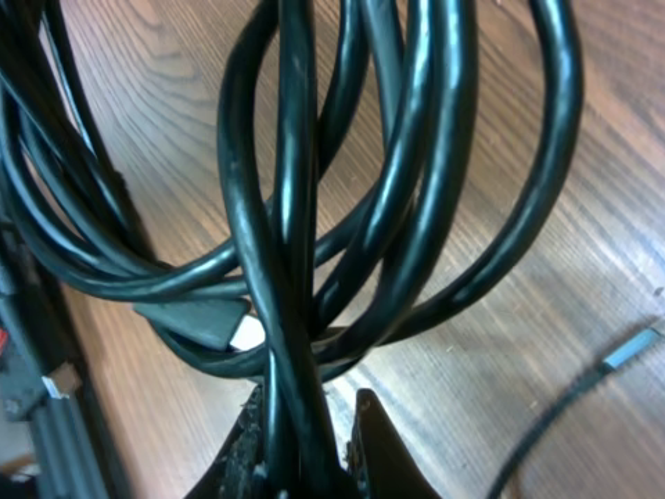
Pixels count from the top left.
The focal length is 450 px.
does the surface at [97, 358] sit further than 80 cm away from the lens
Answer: nope
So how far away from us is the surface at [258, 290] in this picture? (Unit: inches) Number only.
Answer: 2.5
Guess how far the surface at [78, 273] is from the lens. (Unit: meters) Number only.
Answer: 0.094
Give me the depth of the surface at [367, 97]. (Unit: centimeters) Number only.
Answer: 25.6
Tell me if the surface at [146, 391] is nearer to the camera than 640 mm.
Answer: yep
